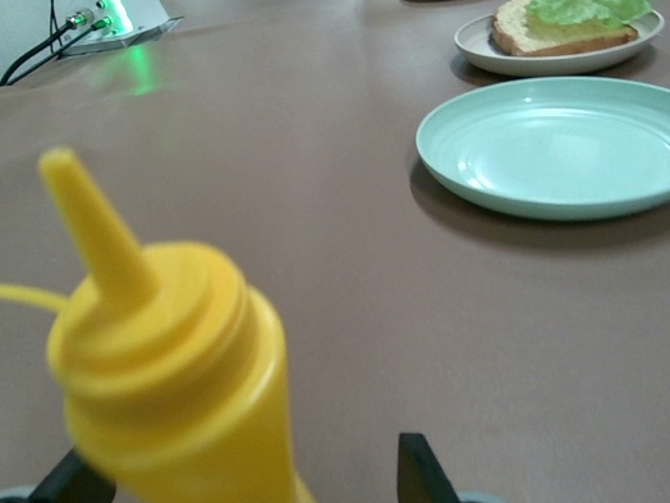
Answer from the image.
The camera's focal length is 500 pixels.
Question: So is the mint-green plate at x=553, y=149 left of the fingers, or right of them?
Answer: right

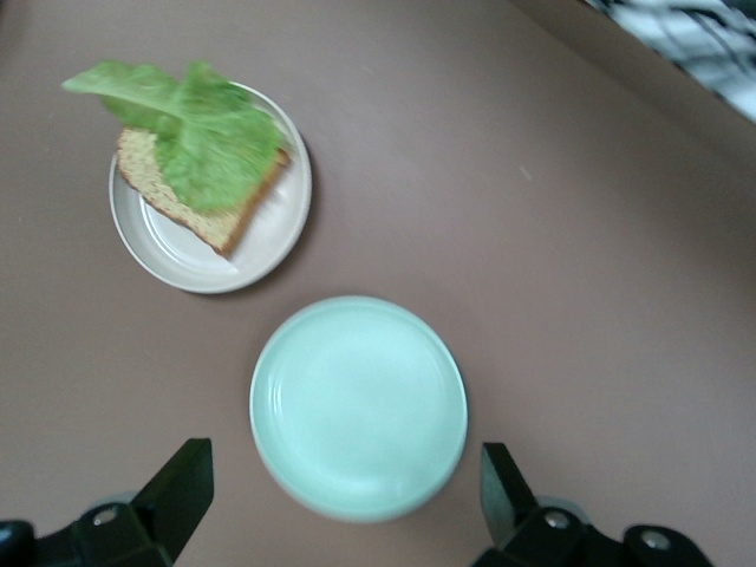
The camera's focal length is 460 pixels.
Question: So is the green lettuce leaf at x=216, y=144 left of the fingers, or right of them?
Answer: left

